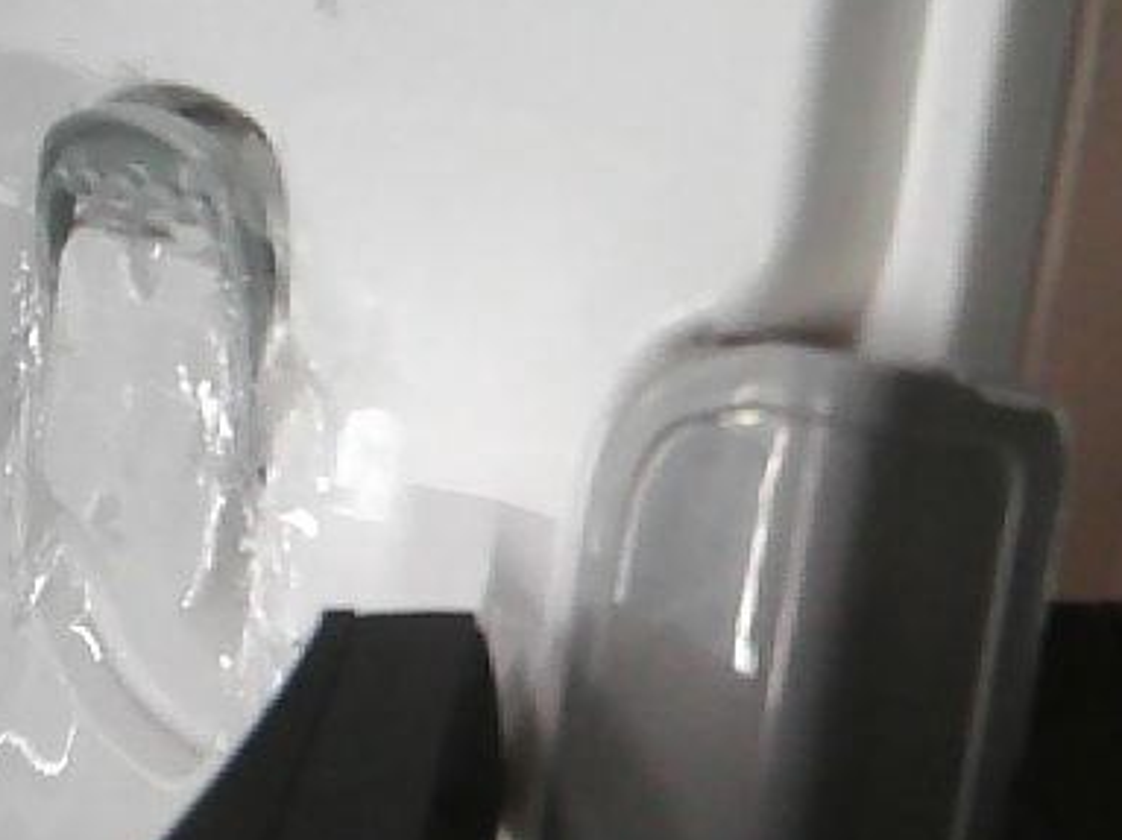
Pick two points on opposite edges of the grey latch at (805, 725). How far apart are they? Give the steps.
Real size ≈ 3.1 cm
Opposite edges: (556, 681), (1015, 762)
Size in the image = sqrt((1015 - 556)^2 + (762 - 681)^2) = 466 px
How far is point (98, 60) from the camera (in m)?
0.220
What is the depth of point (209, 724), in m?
0.167
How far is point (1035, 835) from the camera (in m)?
0.087
